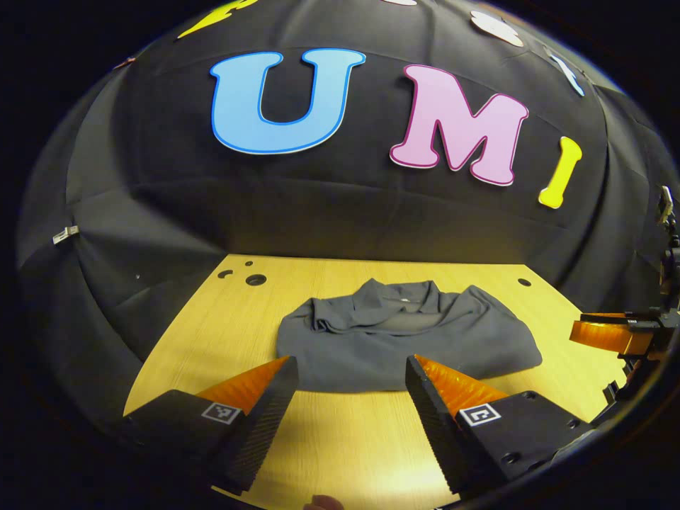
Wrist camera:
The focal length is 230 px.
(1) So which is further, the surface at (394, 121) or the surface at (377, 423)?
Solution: The surface at (394, 121)
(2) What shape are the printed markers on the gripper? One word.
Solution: Square
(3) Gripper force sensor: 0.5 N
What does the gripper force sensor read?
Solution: 0.5 N
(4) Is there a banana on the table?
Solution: No, there is no banana on the table.
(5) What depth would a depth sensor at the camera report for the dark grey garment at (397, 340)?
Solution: About 359 mm
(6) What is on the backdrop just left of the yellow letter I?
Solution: It is a pink letter M.
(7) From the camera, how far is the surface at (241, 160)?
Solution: About 425 mm
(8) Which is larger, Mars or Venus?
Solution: Venus
